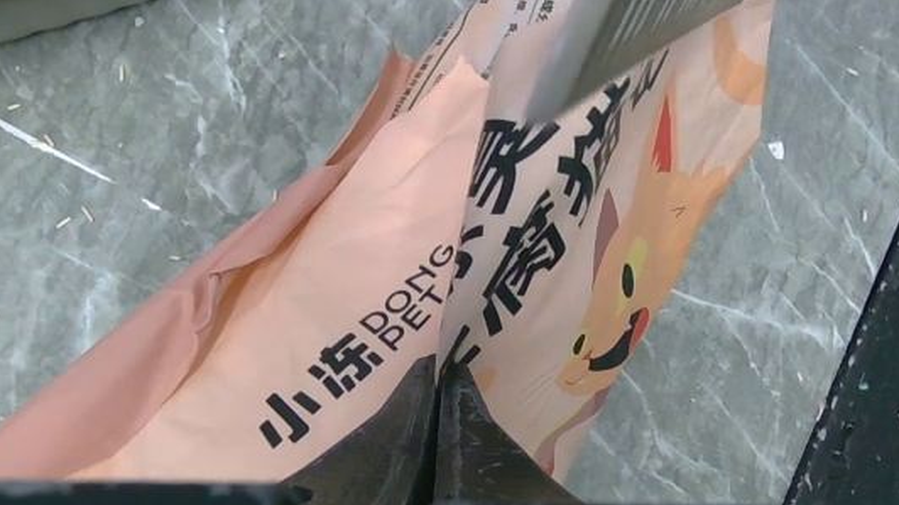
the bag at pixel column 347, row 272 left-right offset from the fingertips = 2.7 centimeters to the left
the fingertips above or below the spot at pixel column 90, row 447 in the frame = above
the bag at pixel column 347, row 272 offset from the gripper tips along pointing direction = 3.4 centimeters
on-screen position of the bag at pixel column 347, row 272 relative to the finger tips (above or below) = above
